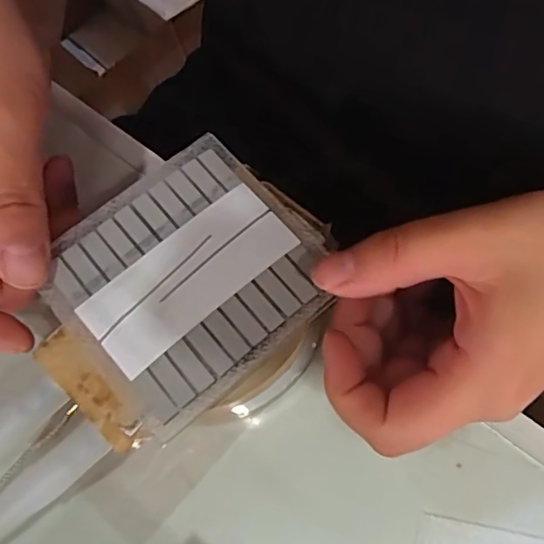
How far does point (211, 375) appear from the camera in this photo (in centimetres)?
20.0

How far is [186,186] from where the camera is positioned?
228mm

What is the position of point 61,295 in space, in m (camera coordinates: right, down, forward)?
(-0.076, 0.010, 0.221)

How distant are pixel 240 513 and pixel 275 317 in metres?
0.09

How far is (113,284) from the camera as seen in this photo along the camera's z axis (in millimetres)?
218

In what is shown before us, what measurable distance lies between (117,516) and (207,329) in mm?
95

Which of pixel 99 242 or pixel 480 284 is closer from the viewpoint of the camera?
pixel 480 284

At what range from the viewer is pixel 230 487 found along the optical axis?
0.23m

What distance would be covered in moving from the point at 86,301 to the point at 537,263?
16.3 centimetres

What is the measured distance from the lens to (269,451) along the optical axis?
23.8 centimetres

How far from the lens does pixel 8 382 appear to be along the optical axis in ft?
0.87

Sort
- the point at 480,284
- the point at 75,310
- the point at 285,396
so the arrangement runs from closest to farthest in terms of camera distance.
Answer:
the point at 480,284, the point at 75,310, the point at 285,396

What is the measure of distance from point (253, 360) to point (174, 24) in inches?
26.57

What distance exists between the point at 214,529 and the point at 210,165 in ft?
0.49

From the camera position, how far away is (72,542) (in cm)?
23.6

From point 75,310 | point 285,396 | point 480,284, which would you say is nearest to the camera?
point 480,284

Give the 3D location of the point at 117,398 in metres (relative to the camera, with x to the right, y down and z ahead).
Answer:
(-0.052, 0.046, 0.204)

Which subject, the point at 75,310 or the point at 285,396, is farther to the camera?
the point at 285,396

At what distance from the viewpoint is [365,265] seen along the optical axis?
0.606 feet

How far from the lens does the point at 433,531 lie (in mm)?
215

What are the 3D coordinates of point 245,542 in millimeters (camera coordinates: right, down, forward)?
(-9, 112, 227)

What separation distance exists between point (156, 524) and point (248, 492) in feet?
0.13
